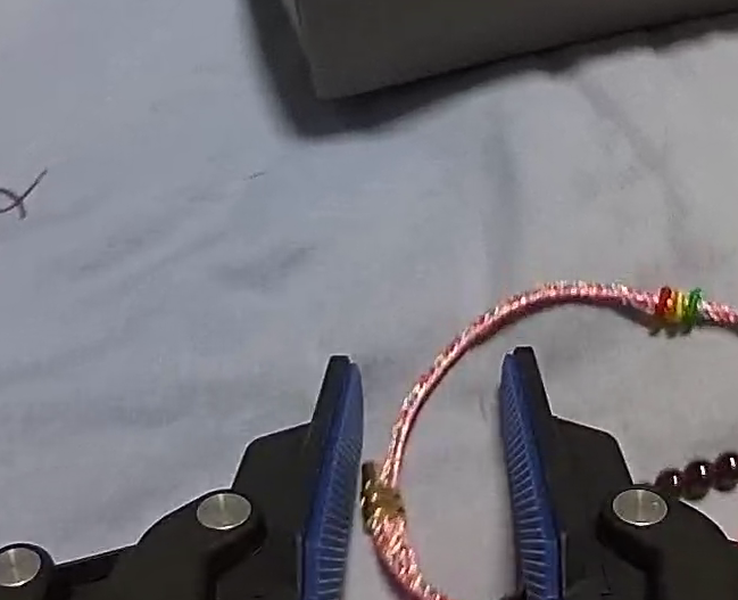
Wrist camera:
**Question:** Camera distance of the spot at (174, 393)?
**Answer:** I'd say 12.3 centimetres.

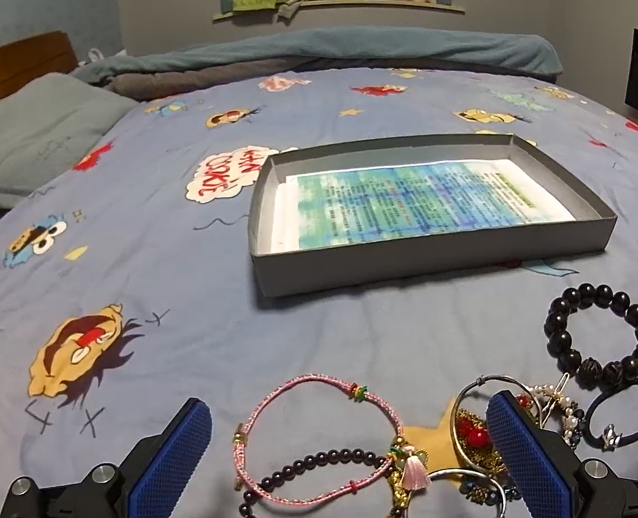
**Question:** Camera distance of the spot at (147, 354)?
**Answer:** I'd say 19.7 centimetres.

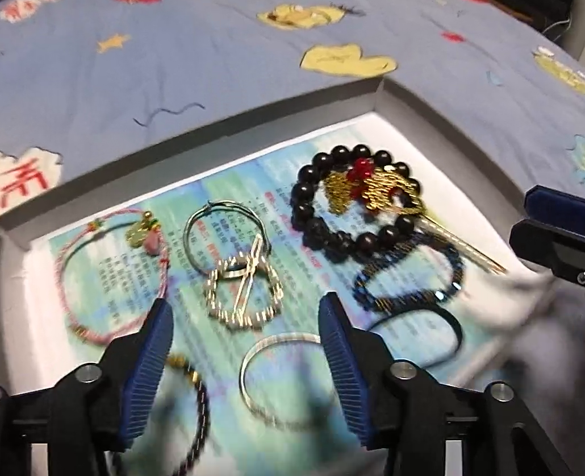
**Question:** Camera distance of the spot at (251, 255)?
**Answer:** I'd say 18.9 centimetres.

